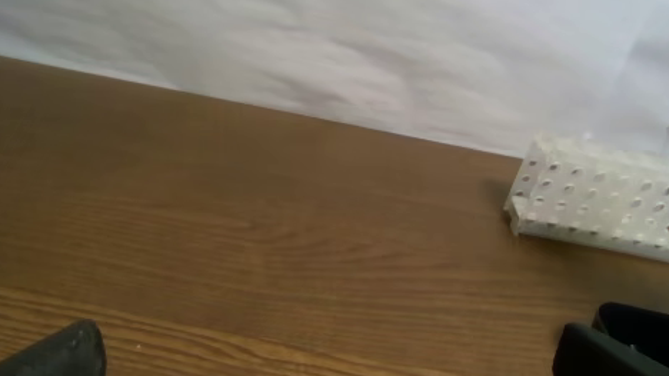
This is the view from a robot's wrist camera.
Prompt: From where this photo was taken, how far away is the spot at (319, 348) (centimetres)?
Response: It's about 31.6 cm away.

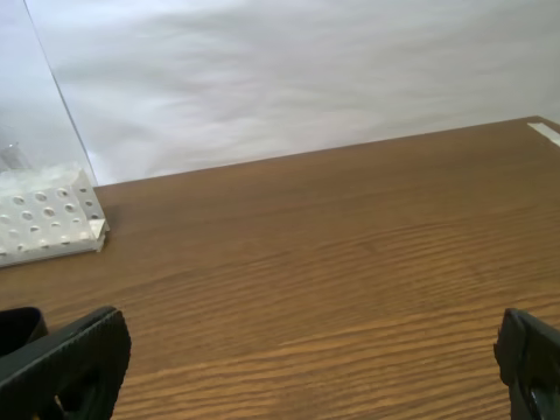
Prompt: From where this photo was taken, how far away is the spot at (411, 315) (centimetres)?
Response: It's about 32.0 cm away.

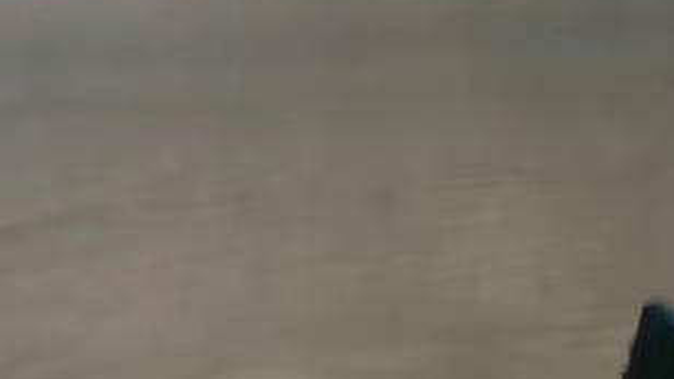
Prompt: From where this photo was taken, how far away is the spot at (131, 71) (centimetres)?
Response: It's about 53.3 cm away.

